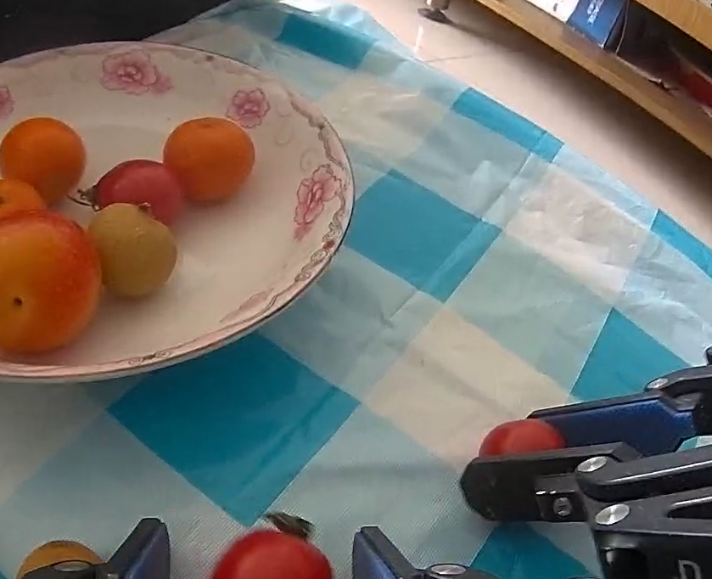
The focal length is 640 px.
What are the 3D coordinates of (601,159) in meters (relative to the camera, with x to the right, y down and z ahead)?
(0.405, -0.223, 0.982)

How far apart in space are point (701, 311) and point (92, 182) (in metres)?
0.268

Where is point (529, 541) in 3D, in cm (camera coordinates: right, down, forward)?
(5.5, 7.5, 17.9)

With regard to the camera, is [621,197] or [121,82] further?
[621,197]

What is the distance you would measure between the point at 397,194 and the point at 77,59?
0.153 meters

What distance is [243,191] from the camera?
23.9 centimetres

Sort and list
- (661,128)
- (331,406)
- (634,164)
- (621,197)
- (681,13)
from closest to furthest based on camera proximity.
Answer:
(331,406) → (621,197) → (681,13) → (634,164) → (661,128)

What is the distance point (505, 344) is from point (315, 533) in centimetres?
10.3

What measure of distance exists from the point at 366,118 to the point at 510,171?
2.89 inches

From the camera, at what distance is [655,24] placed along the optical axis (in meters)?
1.014

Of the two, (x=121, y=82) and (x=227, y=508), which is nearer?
(x=227, y=508)

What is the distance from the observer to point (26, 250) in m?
0.152

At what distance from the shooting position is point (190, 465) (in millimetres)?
171

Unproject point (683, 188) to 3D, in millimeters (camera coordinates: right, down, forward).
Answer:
(578, -195, 1008)

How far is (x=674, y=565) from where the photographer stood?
0.094 metres

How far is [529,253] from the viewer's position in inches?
10.41

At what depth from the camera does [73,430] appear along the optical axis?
16.9cm

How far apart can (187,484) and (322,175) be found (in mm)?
118

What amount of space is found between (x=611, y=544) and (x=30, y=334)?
0.489ft

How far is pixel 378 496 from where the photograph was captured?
17.9 centimetres

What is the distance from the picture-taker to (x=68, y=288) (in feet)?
0.520

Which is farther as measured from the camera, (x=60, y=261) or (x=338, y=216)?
(x=338, y=216)

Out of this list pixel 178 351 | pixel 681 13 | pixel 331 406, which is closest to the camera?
pixel 178 351
